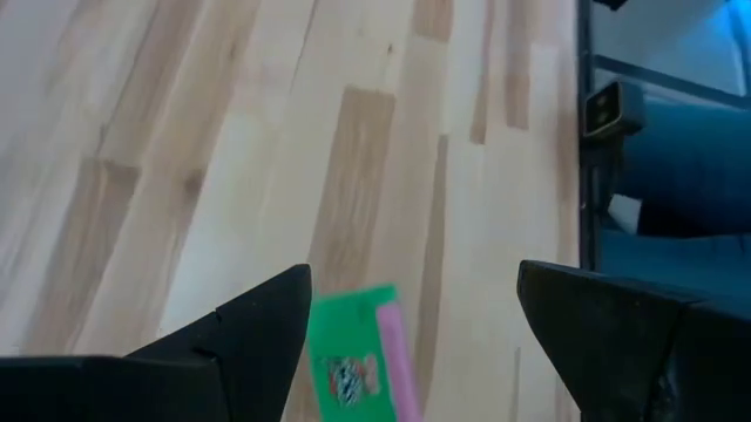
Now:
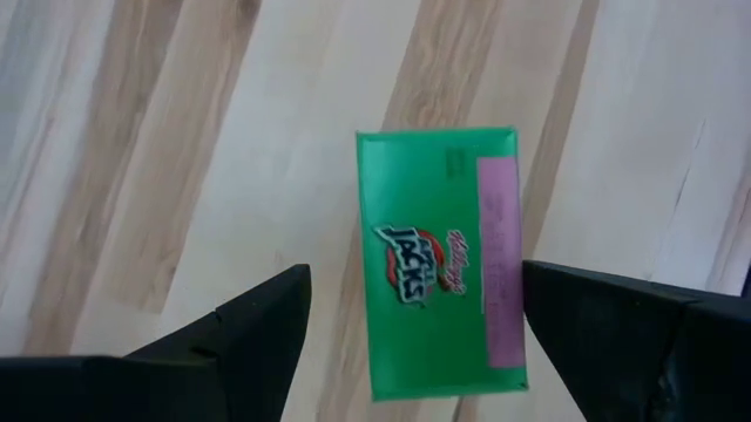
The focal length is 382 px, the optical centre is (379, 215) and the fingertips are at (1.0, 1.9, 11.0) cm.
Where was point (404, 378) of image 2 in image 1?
out of view
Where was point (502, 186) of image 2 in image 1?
[393, 321]
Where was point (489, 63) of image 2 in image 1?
[380, 217]
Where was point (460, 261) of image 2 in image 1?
[375, 373]
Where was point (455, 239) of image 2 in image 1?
[370, 361]
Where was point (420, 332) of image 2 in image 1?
out of view
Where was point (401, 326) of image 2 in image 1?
out of view
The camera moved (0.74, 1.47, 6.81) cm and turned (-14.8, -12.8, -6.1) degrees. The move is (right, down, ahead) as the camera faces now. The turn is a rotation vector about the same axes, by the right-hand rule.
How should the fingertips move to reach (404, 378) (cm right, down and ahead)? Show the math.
Same point in image 1: out of view, so can't triangulate
Depth: about 9.7 cm
Right of the camera = (x - centre x) * depth / focal length = (404 - 379) * 9.7 / 382 = 0.6 cm
Down from the camera = (y - centre y) * depth / focal length = (378 - 215) * 9.7 / 382 = 4.1 cm
Offset = (right, down, depth) - fingertips = (0.6, 4.1, 9.7) - (1.0, 1.9, 11.0) = (-0.4, 2.2, -1.3) cm
Between the fingers? maybe
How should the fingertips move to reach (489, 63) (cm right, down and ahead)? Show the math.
Same point in image 1: (380, 217)
Lens distortion: small
Without the rotation = (380, 217) rotated by (14.8, 12.8, 6.1) degrees = (474, 120)
Shift in y = 120 - 63 = 57 px
Pixels from centre = 120 - 215 = -95 px
Depth = (focal length * move down - pixels from centre * move ahead) / shift = (382 * 1.47 - (-95) * 6.81) / 57 = (561.54 - (-646.95)) / 57 = 1208.49 / 57 = 21.2 cm
Right of the camera = (x - centre x) * depth / focal length = (489 - 379) * 21.2 / 382 = 6.1 cm
Down from the camera = (y - centre y) * depth / focal length = (63 - 215) * 21.2 / 382 = -8.4 cm
Offset = (right, down, depth) - fingertips = (6.1, -8.4, 21.2) - (1.0, 1.9, 11.0) = (5.1, -10.3, 10.2) cm
Between the fingers? no
